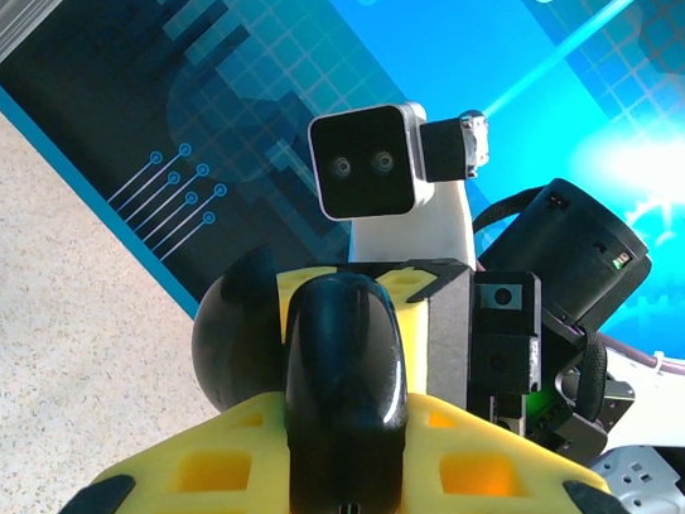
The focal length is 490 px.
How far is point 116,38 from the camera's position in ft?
2.118

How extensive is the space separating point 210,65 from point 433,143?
0.558m

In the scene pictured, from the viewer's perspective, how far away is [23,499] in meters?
0.314

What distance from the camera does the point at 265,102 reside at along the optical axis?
2.166 feet

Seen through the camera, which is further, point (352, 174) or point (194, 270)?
point (194, 270)

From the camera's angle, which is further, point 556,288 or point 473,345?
point 556,288

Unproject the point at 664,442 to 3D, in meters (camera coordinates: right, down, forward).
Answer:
(0.225, 0.130, 0.345)

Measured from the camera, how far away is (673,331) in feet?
2.349

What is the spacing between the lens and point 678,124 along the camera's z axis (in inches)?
25.56

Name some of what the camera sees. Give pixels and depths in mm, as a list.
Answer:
- black charging case (342, 371): 72 mm

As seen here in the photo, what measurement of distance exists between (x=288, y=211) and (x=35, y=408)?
0.400m

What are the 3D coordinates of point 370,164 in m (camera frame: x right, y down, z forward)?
(0.010, -0.035, 0.184)

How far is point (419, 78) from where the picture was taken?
2.122ft

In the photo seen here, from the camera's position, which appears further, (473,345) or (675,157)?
(675,157)

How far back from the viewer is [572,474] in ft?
0.209

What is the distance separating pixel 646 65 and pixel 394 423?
29.04 inches

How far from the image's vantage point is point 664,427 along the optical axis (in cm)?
33.0

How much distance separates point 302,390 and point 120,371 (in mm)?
453
